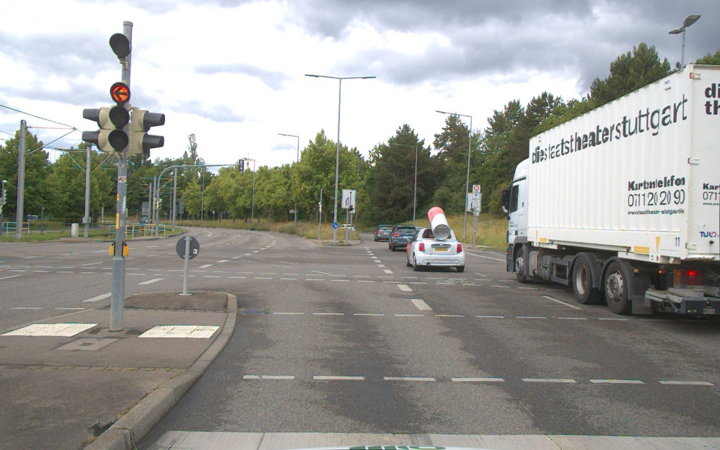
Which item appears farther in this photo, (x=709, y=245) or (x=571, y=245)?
(x=571, y=245)

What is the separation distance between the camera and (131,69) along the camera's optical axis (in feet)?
26.4

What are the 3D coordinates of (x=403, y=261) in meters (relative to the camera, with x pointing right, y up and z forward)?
(1.64, -1.66, 26.57)

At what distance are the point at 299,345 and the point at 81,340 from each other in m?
2.67

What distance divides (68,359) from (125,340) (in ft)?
3.64

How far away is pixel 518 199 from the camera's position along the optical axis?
1730cm

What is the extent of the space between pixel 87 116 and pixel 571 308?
8702 mm

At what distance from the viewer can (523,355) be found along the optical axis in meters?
7.24

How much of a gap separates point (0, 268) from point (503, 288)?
48.0 feet

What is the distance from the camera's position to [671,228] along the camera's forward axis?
29.7 feet

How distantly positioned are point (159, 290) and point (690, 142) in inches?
399

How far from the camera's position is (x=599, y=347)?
775 cm

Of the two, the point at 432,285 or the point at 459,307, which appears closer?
the point at 459,307

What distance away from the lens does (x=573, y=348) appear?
7.56m

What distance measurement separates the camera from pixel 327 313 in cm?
1015

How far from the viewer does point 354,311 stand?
33.7 ft

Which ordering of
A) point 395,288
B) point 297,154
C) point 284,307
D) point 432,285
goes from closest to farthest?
point 284,307, point 395,288, point 432,285, point 297,154

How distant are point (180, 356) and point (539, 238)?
34.7 feet

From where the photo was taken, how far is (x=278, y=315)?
9866 mm

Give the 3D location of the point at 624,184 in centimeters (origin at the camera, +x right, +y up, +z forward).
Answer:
(446, 61, 1043)

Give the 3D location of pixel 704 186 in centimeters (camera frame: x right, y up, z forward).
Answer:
(455, 45, 814)

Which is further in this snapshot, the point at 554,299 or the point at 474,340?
the point at 554,299

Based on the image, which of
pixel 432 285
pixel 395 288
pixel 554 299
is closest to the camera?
pixel 554 299
